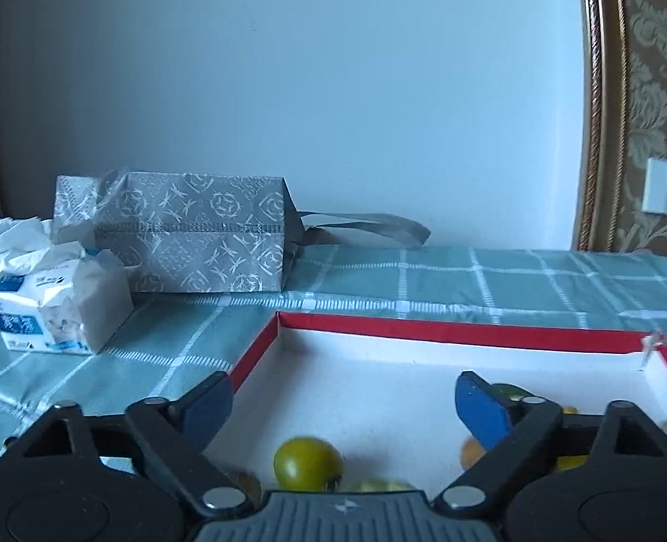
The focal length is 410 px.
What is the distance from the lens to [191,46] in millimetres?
615

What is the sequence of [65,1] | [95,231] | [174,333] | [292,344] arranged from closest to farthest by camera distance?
[292,344] < [174,333] < [95,231] < [65,1]

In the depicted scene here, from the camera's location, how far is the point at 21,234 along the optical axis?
0.290m

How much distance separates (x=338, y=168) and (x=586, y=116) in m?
0.409

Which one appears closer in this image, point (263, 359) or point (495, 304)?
point (263, 359)

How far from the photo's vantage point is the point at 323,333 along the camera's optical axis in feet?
1.031

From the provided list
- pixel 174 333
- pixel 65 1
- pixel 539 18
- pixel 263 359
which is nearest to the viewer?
pixel 263 359

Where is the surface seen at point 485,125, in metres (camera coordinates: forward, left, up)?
(0.604, -0.244, 0.238)

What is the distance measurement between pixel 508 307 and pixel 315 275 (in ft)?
0.687

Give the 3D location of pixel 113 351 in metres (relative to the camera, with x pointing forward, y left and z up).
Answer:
(0.327, 0.199, -0.072)

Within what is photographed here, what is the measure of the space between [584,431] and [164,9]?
816 millimetres

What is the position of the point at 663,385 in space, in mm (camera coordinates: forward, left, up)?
(223, -246, -84)

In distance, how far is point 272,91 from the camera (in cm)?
63.2

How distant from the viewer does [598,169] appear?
0.505m

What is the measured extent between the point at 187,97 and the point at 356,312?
0.526 meters

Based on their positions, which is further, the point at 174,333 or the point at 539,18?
the point at 539,18

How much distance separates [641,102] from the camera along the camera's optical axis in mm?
462

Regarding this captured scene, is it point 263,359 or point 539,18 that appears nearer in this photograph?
point 263,359

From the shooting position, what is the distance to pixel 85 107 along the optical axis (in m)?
0.675

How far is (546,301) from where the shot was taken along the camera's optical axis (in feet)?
1.256

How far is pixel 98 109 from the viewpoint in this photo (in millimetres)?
675

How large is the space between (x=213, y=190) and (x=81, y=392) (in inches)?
9.04

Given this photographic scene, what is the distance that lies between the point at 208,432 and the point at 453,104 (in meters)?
0.626
